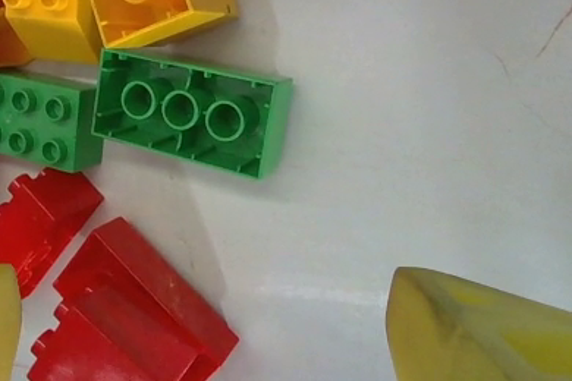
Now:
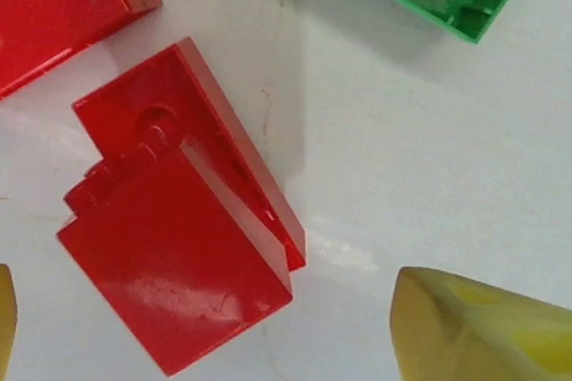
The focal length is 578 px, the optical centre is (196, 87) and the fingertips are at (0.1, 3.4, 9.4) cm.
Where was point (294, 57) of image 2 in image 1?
[192, 211]
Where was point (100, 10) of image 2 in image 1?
[38, 223]
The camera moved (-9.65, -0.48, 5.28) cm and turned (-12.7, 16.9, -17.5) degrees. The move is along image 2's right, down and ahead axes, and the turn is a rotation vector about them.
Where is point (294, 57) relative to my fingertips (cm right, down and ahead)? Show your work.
In image 1: (192, 211)
Lens distortion: small
Without the rotation = (192, 211) rotated by (12.7, -16.9, 17.5) degrees = (1, 51)
Parallax in x = 1 - 294 = -293 px
Pixels from centre = 1 - 196 = -195 px
Depth = (focal length · move right - pixels from centre · move ahead) / parallax = (578 · (-9.65) - (-195) · 5.28) / (-293) = (-5577.7 - (-1029.6)) / (-293) = -4548.1 / (-293) = 15.5 cm
Right of the camera = (x - centre x) · depth / focal length = (294 - 196) · 15.5 / 578 = 2.6 cm
Down from the camera = (y - centre y) · depth / focal length = (57 - 87) · 15.5 / 578 = -0.8 cm
Offset = (right, down, depth) - fingertips = (2.6, -0.8, 15.5) - (0.1, 3.4, 9.4) = (2.5, -4.2, 6.1) cm
Between the fingers? no
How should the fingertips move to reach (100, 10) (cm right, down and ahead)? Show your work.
In image 1: (38, 223)
Lens distortion: small
Without the rotation = (38, 223) rotated by (12.7, -16.9, 17.5) degrees = (-180, 15)
Parallax in x = -180 - 100 = -280 px
Pixels from centre = -180 - 196 = -376 px
Depth = (focal length · move right - pixels from centre · move ahead) / parallax = (578 · (-9.65) - (-376) · 5.28) / (-280) = (-5577.7 - (-1985.28)) / (-280) = -3592.42 / (-280) = 12.8 cm
Right of the camera = (x - centre x) · depth / focal length = (100 - 196) · 12.8 / 578 = -2.1 cm
Down from the camera = (y - centre y) · depth / focal length = (10 - 87) · 12.8 / 578 = -1.7 cm
Offset = (right, down, depth) - fingertips = (-2.1, -1.7, 12.8) - (0.1, 3.4, 9.4) = (-2.2, -5.1, 3.4) cm
Between the fingers? no
